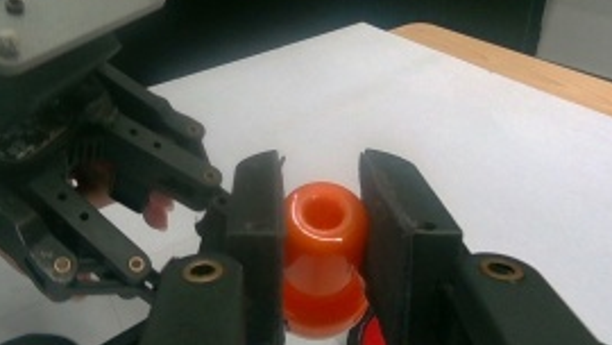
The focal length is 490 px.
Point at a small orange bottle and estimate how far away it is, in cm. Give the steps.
Pixel: (327, 221)
Opposite edges: (325, 182), (325, 337)
Span in the image = 337 - 182 = 155 px
True span ~ 3.1 cm
Distance = focal length * true span / span in the image = 490 * 3.1 / 155 = 9.8 cm
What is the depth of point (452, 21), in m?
1.296
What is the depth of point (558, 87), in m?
0.472
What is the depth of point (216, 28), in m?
0.776
